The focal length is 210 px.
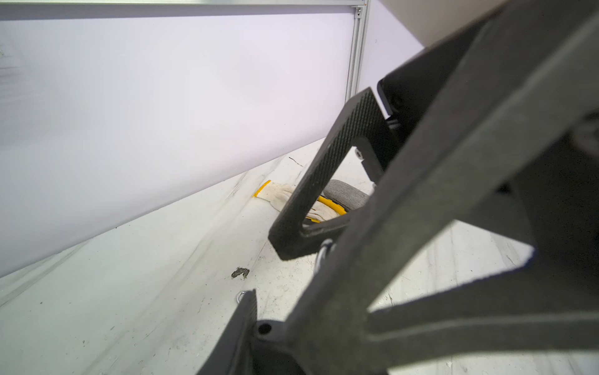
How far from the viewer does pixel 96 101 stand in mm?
389

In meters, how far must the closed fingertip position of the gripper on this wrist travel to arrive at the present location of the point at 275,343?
0.018

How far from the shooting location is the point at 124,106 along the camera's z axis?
1.357ft

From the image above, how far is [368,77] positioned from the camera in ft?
2.410

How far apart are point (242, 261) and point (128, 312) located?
18.7 cm

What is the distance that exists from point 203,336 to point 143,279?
161 millimetres

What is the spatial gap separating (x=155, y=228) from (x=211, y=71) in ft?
1.152

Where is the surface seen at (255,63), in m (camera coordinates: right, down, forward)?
(-0.097, -0.287, 0.535)

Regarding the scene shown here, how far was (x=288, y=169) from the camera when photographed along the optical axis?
0.636 meters

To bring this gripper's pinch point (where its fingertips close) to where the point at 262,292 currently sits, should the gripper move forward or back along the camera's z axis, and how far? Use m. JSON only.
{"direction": "forward", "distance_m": 0.262}

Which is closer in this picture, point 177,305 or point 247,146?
point 177,305

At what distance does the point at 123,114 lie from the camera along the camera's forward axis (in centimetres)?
41.9

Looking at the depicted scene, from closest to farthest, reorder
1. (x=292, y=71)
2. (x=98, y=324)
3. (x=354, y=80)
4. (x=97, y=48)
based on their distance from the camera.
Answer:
(x=98, y=324)
(x=97, y=48)
(x=292, y=71)
(x=354, y=80)

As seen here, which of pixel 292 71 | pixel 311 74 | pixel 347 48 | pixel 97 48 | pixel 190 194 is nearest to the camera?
pixel 97 48

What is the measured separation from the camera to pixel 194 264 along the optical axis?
0.398m

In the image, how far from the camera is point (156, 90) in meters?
0.432

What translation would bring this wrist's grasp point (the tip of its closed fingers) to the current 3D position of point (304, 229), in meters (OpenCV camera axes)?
(0.006, -0.031, 0.007)

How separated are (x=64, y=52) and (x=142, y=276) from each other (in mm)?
370

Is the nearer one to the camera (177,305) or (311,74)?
(177,305)

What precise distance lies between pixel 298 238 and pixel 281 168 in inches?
21.44

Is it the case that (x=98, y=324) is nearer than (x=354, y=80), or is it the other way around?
(x=98, y=324)

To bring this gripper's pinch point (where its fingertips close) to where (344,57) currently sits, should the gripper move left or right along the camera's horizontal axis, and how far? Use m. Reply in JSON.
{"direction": "right", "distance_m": 0.172}

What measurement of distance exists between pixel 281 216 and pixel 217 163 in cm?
53.9

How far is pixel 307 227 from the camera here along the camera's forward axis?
10.3cm

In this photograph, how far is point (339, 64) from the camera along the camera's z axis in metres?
0.713

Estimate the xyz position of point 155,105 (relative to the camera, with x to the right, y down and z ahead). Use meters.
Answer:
(-0.291, -0.154, 0.442)

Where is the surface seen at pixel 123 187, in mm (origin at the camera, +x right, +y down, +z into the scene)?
(-386, 6, 475)
